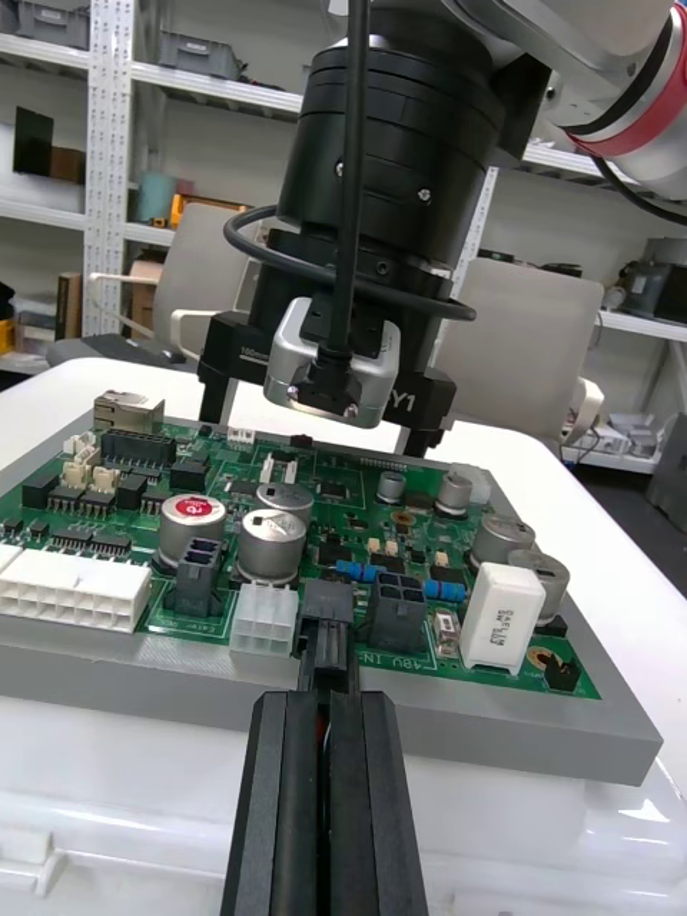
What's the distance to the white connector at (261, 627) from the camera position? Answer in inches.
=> Around 5.1 in.
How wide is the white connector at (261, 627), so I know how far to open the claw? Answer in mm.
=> roughly 14 mm
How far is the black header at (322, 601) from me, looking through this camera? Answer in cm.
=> It's 13.5 cm away.
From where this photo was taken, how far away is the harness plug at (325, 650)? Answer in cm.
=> The camera is 12.2 cm from the harness plug at (325, 650).
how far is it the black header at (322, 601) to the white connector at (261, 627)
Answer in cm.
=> Straight line: 1.6 cm.
